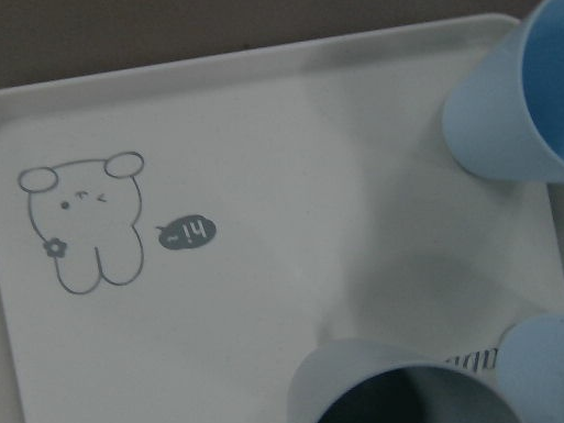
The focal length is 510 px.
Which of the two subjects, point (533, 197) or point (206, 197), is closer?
point (206, 197)

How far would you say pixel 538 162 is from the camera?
20.7cm

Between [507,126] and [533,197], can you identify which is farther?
[533,197]

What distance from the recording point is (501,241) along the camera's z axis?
0.278 m

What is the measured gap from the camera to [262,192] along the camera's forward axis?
259mm

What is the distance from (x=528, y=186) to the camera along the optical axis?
282 mm

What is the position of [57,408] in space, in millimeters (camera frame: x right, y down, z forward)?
(-108, 95, 241)

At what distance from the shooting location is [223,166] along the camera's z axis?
257 millimetres

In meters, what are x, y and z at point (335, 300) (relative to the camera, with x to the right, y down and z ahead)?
(0.027, 0.046, 0.263)

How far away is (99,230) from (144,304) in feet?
0.140

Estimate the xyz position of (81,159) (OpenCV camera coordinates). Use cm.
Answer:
(-9.8, -2.5, 24.6)

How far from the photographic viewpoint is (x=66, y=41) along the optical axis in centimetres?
24.8

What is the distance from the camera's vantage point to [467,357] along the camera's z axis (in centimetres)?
27.3

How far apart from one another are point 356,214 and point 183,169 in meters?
0.092

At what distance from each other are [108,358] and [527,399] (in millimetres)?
198

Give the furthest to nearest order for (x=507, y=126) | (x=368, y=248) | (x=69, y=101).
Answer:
(x=368, y=248)
(x=69, y=101)
(x=507, y=126)

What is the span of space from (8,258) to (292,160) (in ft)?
0.482

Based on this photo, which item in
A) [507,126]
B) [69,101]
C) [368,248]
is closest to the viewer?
[507,126]

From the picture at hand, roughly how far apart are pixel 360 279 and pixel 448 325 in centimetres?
5.3

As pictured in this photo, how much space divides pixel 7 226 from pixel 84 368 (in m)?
0.078

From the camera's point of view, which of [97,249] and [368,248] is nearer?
[97,249]

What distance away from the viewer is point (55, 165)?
0.802 ft

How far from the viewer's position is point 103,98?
0.246 metres
